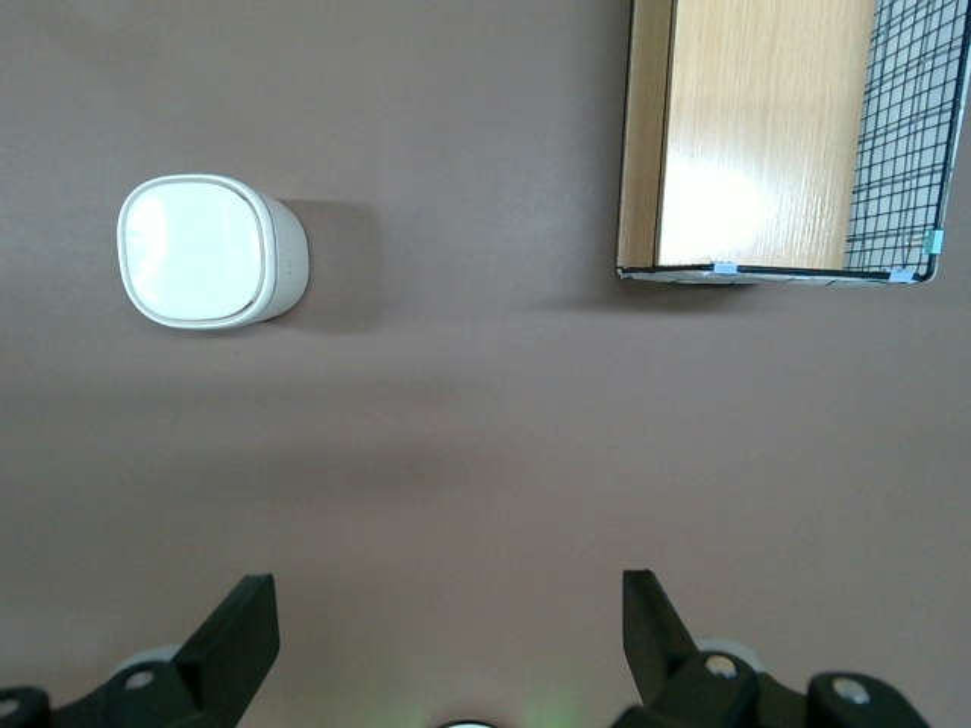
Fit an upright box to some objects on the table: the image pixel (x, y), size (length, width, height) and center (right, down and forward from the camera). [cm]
white plastic container: [196, 251]; [13.0, 12.8, 13.7]; [-24.4, -10.4, 56.2] cm

